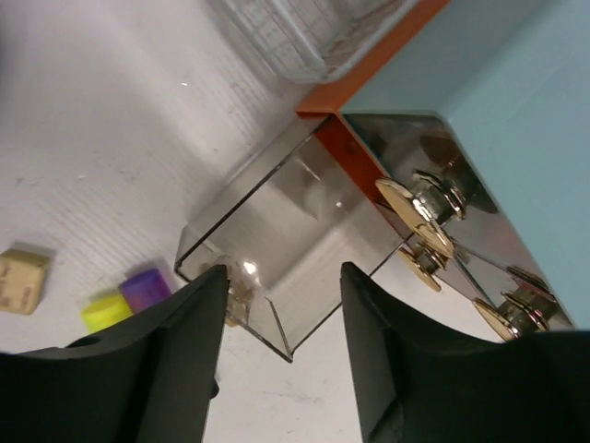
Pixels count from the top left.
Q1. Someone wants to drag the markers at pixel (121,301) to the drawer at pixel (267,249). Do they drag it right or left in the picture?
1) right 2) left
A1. 1)

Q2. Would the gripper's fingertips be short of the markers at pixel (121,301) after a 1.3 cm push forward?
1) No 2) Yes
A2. 2)

